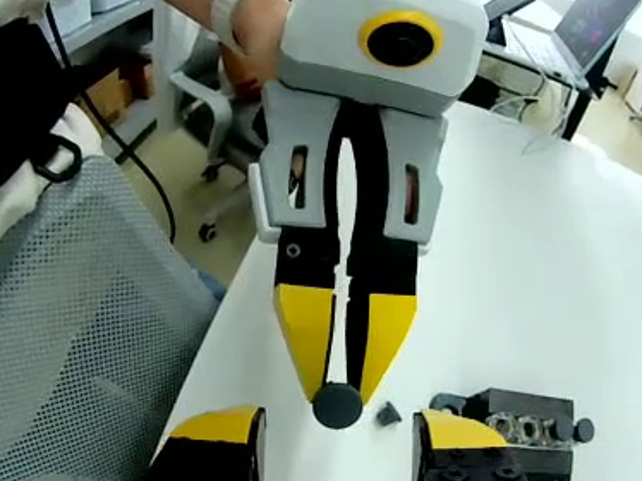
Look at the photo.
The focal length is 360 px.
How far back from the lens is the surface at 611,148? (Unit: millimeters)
Roughly 2428 millimeters.
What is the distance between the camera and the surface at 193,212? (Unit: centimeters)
Roughly 130.8 centimeters from the viewpoint.
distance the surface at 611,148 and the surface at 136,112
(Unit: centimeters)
My estimate is 365.0 centimeters.
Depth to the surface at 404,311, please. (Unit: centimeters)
That's 13.8 centimeters.
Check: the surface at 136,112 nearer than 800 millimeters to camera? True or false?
false
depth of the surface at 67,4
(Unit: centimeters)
Depth: 80.7 centimeters.
